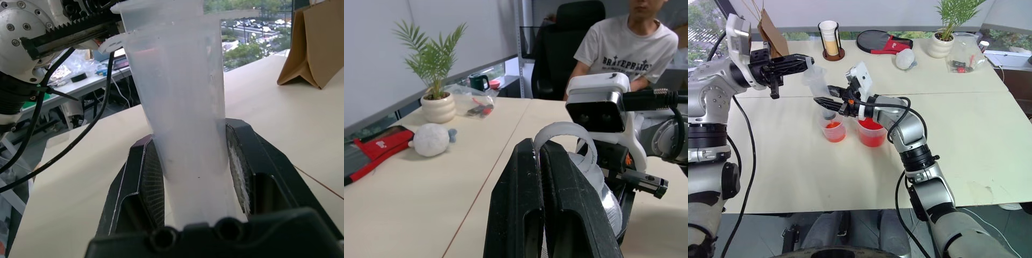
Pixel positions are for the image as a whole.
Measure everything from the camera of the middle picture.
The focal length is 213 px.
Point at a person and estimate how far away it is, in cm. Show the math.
Position in the image: (628, 49)
Edges: (587, 33), (676, 51)
Size in pixels = √((676 − 587)² + (51 − 33)²) = 91 px
True size ≈ 44.4 cm
Depth = focal length × true size ÷ size in pixels = 213 × 44.4 ÷ 91 = 103.9 cm
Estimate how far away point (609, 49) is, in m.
1.07
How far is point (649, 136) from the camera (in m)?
0.23
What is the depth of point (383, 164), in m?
0.46
